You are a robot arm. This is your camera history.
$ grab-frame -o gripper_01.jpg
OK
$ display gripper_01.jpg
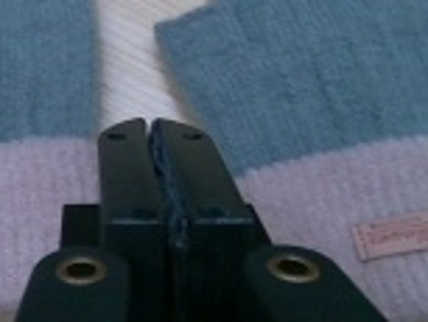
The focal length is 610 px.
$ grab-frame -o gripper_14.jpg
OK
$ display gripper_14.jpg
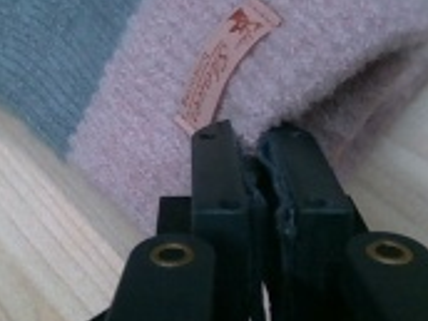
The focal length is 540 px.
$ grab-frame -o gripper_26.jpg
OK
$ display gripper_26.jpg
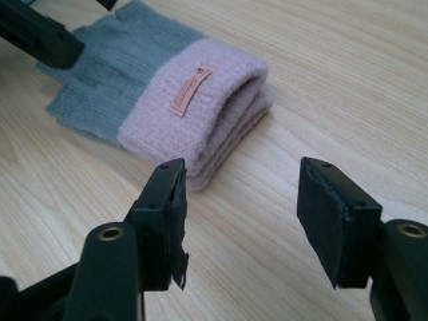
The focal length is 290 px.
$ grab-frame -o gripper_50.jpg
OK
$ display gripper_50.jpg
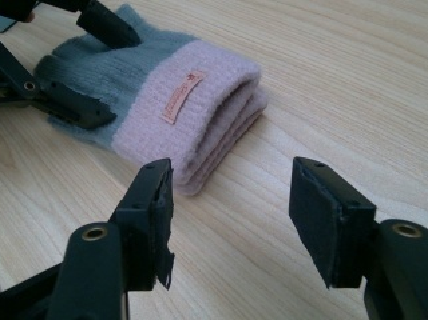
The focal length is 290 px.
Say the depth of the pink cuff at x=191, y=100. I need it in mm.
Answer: 146 millimeters.
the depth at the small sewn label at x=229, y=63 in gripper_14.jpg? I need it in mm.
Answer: 104 millimeters.
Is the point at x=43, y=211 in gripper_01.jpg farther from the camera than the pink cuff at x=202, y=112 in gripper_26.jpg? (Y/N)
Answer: Y.
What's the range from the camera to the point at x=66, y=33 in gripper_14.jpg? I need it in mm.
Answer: 149 millimeters.
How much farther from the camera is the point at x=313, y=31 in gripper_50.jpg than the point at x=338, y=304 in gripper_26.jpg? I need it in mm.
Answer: 81 millimeters.
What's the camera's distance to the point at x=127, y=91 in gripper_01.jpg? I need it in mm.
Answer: 208 millimeters.
